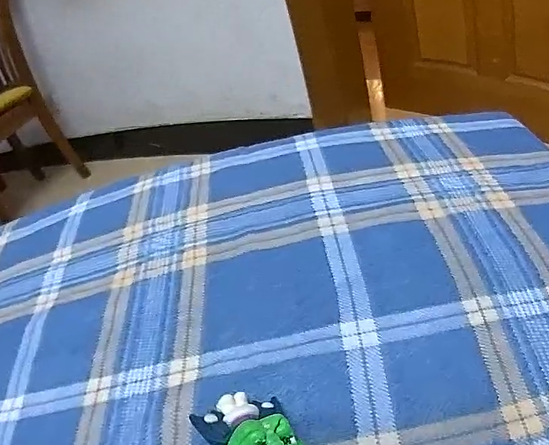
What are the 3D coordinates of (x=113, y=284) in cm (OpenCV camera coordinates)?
(-7.9, 2.8, 22.0)

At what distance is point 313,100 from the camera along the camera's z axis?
1.33m

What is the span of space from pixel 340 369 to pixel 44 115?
68.15 inches

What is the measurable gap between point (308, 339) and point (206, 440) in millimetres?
53

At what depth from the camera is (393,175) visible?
0.25m

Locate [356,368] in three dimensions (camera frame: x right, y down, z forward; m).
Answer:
(0.028, 0.049, 0.151)

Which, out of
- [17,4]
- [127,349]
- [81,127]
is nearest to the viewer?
[127,349]

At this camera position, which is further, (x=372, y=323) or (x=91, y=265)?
(x=91, y=265)

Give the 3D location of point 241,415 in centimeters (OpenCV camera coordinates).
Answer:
(-1.0, 5.7, 13.0)

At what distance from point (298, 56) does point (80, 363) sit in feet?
3.98

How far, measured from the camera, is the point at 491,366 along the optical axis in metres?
0.14

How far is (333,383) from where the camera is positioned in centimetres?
14.8

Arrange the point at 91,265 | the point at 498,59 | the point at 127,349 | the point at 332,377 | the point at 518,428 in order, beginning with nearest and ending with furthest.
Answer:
the point at 518,428, the point at 332,377, the point at 127,349, the point at 91,265, the point at 498,59

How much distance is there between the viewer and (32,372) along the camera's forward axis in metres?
0.18

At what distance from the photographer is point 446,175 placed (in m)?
0.24

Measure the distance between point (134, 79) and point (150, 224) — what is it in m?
1.44

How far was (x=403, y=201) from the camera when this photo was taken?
225 mm

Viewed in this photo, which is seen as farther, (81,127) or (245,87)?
(81,127)

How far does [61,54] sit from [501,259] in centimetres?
175.7

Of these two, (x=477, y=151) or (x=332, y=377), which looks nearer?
(x=332, y=377)

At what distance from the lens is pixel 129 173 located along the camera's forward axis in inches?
65.83

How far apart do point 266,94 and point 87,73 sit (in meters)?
0.70

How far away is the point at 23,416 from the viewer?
0.534 ft
